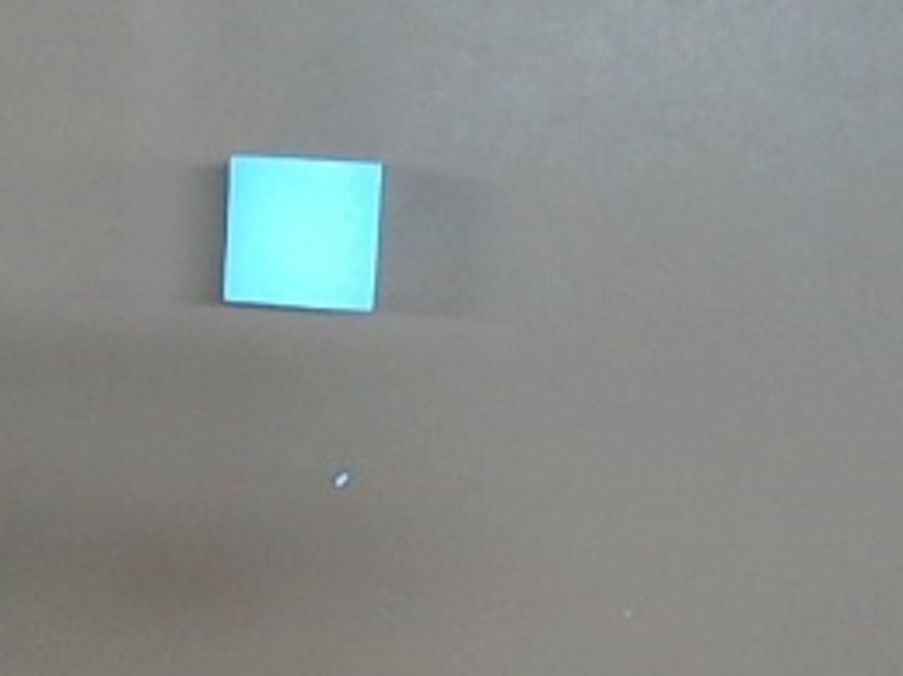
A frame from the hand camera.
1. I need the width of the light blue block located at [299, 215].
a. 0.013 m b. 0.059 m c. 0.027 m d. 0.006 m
b
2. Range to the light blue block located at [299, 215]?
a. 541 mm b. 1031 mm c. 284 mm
a
